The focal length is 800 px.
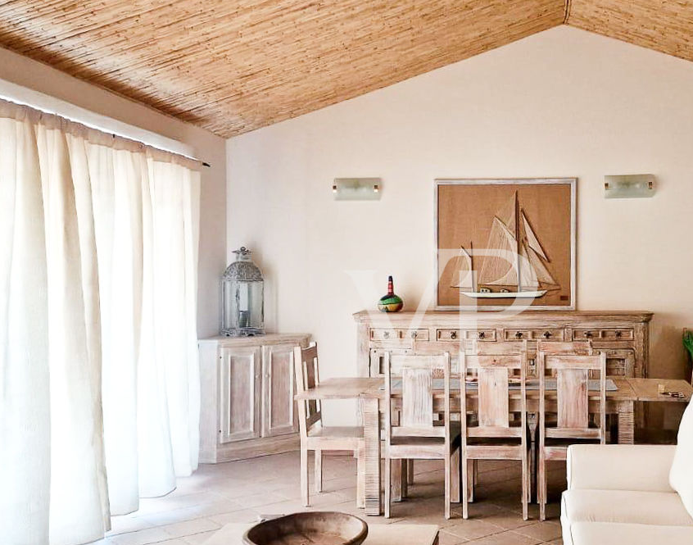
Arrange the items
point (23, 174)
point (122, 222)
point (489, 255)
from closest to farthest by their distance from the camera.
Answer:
point (23, 174) < point (122, 222) < point (489, 255)

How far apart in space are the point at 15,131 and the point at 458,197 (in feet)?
11.9

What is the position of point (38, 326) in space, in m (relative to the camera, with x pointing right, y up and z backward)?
(-1.56, -0.28, -4.30)

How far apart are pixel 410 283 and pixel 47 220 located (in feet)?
10.6

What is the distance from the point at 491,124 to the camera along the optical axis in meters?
6.80

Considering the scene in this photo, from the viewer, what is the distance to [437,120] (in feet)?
22.6

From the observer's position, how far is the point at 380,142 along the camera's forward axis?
22.9 ft

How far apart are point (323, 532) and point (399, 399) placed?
2.35 metres

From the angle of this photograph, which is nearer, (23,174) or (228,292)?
(23,174)

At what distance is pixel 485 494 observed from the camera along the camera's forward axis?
5.25 m

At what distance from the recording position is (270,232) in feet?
23.5

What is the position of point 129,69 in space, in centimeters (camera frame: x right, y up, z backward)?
(-133, 126, -524)

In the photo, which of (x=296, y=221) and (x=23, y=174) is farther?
(x=296, y=221)

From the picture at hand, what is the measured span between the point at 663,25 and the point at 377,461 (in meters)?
3.90

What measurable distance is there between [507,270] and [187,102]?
9.44 ft

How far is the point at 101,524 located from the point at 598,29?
17.2 ft

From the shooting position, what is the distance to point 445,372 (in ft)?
15.2

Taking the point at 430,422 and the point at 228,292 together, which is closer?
the point at 430,422

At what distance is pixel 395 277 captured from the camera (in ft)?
22.8

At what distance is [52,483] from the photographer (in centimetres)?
458

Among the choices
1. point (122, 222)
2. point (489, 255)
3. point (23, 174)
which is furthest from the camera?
point (489, 255)

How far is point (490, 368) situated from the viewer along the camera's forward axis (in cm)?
468

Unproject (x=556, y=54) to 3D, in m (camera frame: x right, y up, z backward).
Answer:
(1.79, 1.85, -6.72)
